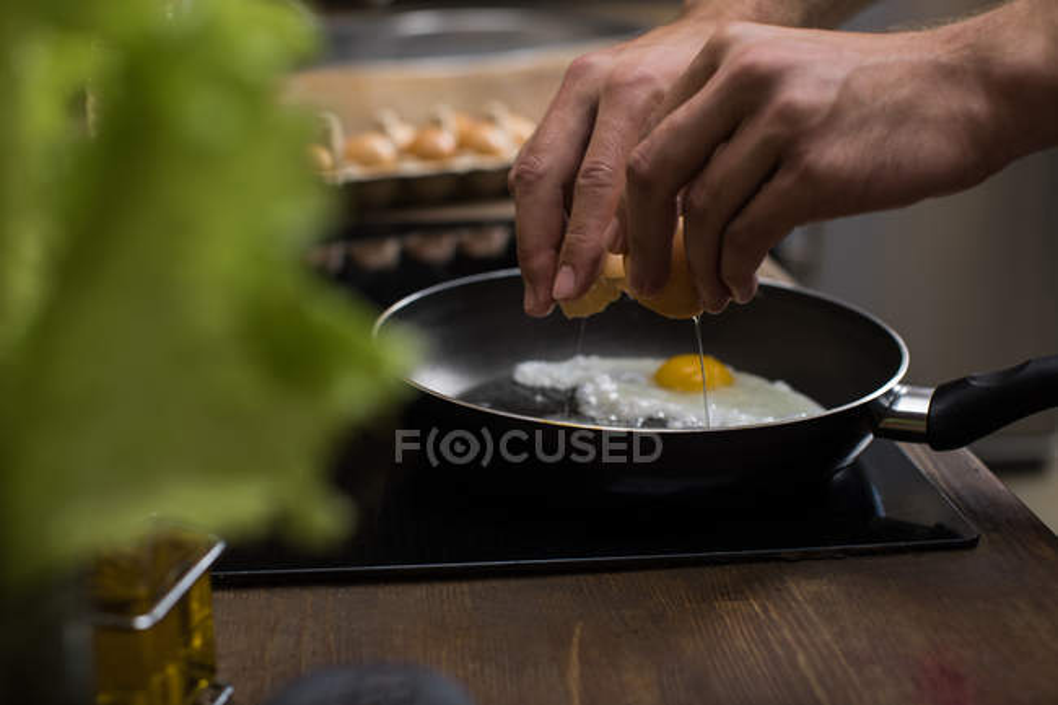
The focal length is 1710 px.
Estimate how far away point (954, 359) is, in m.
1.65
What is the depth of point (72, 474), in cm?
44.2
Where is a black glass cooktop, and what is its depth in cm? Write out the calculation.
Pixel: (617, 526)
Endpoints: (227, 552), (956, 513)
Size in the image = √((956 − 227)² + (552 − 513)²) = 730 px
Physical size ≈ 31.3 cm
Distance = focal length × physical size / size in the image = 1710 × 31.3 / 730 = 73.3 cm
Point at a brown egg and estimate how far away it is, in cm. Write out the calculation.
Pixel: (658, 303)
Endpoints: (560, 303), (692, 280)
Size in the image = √((692 − 560)² + (303 − 280)²) = 134 px
Physical size ≈ 6.2 cm
Distance = focal length × physical size / size in the image = 1710 × 6.2 / 134 = 79.1 cm
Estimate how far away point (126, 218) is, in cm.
43.4
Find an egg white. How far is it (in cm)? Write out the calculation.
Pixel: (656, 401)
Endpoints: (513, 375), (819, 411)
Size in the image = √((819 − 513)² + (411 − 375)²) = 308 px
Physical size ≈ 15.8 cm
Distance = focal length × physical size / size in the image = 1710 × 15.8 / 308 = 87.7 cm
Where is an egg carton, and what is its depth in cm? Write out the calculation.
Pixel: (422, 158)
Endpoints: (319, 170), (520, 147)
Size in the image = √((520 − 319)² + (170 − 147)²) = 202 px
Physical size ≈ 15.5 cm
Distance = focal length × physical size / size in the image = 1710 × 15.5 / 202 = 131.2 cm
